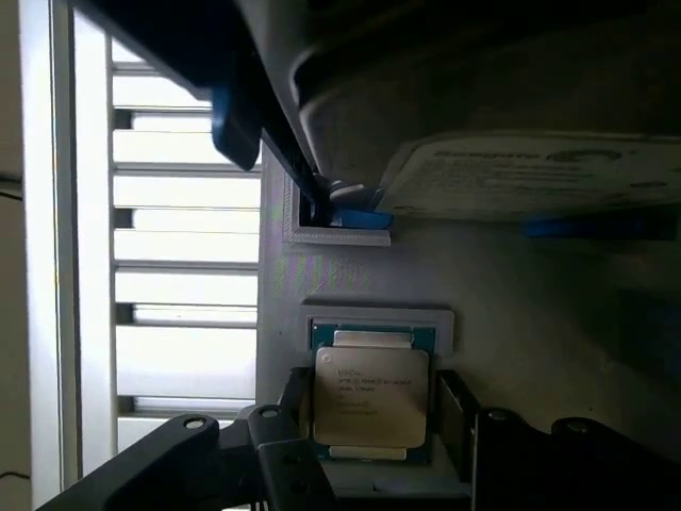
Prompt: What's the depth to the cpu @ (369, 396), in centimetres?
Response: ~15.0 cm.

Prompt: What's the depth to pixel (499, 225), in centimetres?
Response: ~16.3 cm.

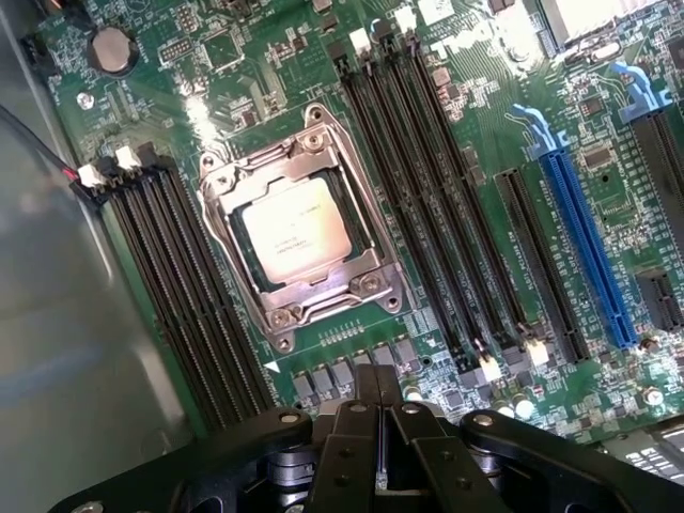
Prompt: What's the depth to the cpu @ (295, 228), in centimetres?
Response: ~19.1 cm.

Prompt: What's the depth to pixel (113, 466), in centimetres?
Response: ~16.7 cm.

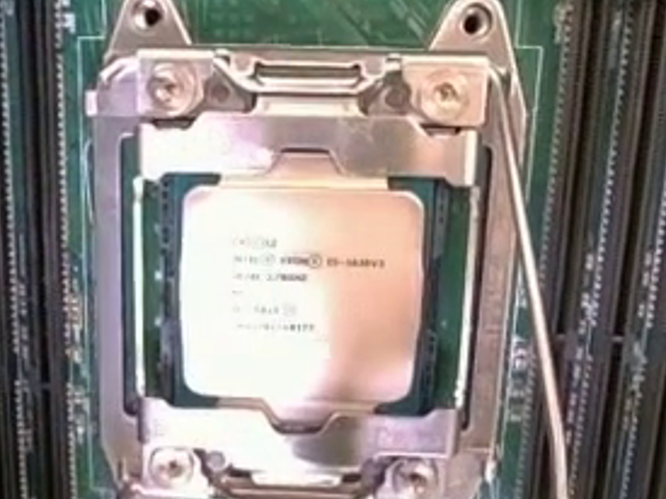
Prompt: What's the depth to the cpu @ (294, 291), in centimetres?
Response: ~17.0 cm.

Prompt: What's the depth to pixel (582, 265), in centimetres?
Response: ~17.4 cm.

